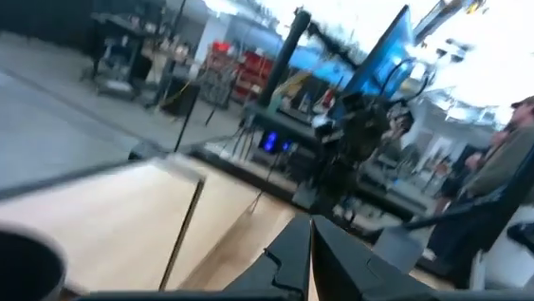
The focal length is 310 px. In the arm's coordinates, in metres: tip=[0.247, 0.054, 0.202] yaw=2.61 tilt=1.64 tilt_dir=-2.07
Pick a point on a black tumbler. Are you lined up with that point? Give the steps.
Black tumbler: at (19, 262)
Where the gripper would land, going straight down: below the picture
Error right in the picture ≈ -0.127 m
Error up in the picture ≈ 0.050 m
Picture right, in the arm's axes = (cos(yaw), sin(yaw)) = (cos(2.61), sin(2.61)) = (-0.862, 0.507)
Picture up, in the arm's axes = (-sin(yaw), cos(yaw)) = (-0.507, -0.862)
Move = error right * picture right + error up * picture up = -0.127 * (-0.862, 0.507) + 0.050 * (-0.507, -0.862) = (0.084, -0.107) m
Goal = tip + move = (0.247, 0.054) + (0.084, -0.107) = (0.331, -0.053) m
Length of the move = sqrt(0.084^2 + (-0.107)^2) = 0.136 m
Lined up (within 0.02 m)? 0.136 >= 0.02, so no
